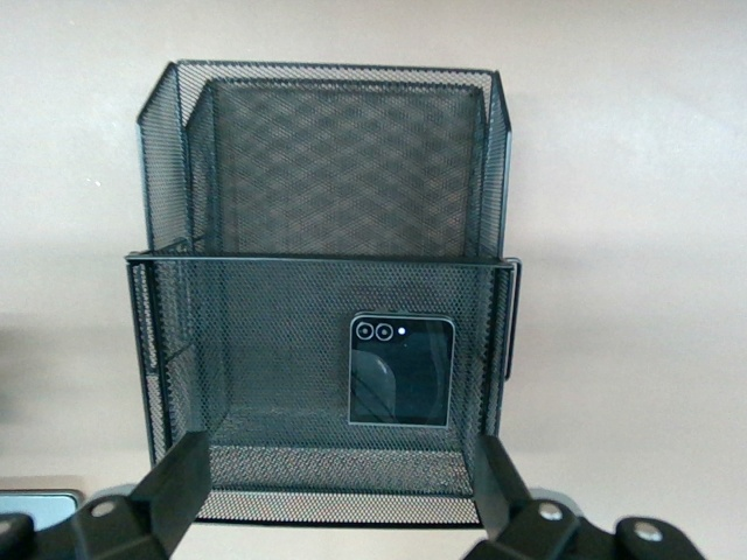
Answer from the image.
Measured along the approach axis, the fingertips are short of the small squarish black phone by 5.8 inches.
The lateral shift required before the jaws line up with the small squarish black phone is 1.1 inches to the right.
